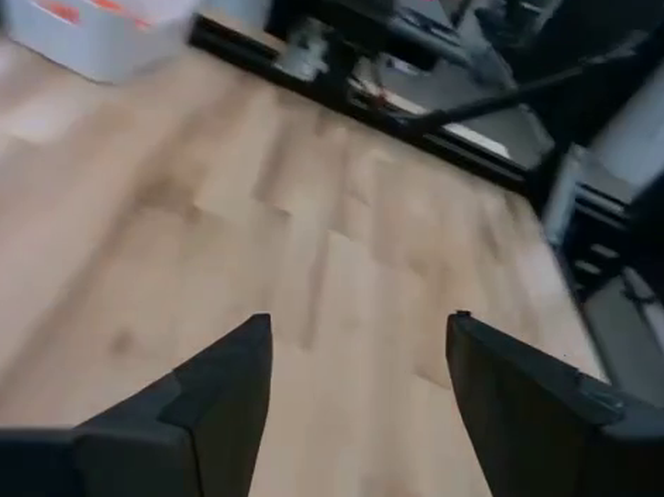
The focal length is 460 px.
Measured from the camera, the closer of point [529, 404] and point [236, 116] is point [529, 404].
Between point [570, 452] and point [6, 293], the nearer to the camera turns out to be point [570, 452].
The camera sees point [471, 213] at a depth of 62.0 centimeters.
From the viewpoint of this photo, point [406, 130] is 69.2 centimeters away.
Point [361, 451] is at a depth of 30.3 centimeters.
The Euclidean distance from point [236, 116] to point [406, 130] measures 27.1 centimeters.
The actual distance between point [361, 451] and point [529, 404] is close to 25.7 centimeters.
